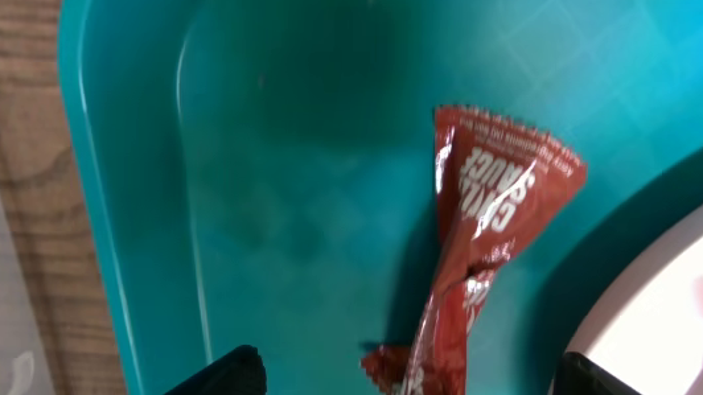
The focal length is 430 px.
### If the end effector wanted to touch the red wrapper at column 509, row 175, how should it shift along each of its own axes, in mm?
The gripper should go 21 millimetres right, 42 millimetres up and 11 millimetres forward.

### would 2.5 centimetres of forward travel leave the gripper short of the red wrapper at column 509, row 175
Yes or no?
no

